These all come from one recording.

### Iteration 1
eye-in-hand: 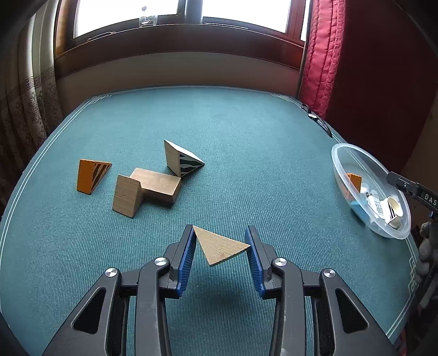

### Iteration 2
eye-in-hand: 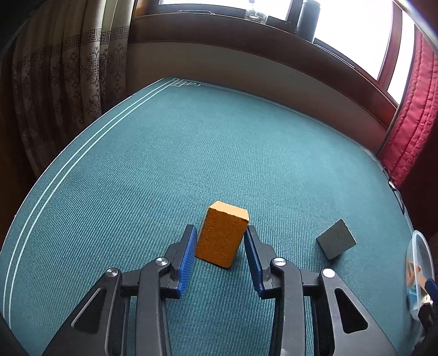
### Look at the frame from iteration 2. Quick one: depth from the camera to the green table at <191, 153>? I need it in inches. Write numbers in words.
eight inches

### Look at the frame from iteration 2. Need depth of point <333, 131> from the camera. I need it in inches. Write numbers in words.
sixteen inches

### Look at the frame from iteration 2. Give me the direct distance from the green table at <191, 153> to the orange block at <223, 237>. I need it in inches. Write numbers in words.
five inches

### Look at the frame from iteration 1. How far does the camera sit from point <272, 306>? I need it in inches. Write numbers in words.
four inches

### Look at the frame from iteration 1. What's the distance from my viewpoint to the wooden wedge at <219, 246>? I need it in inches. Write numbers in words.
four inches

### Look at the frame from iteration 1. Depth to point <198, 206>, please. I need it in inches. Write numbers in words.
seven inches

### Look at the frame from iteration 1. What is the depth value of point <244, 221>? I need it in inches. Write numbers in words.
seven inches

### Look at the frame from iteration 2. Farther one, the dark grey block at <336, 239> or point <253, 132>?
point <253, 132>

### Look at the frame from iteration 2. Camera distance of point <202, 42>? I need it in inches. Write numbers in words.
fifteen inches

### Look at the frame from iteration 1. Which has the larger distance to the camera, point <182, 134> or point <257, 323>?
point <182, 134>

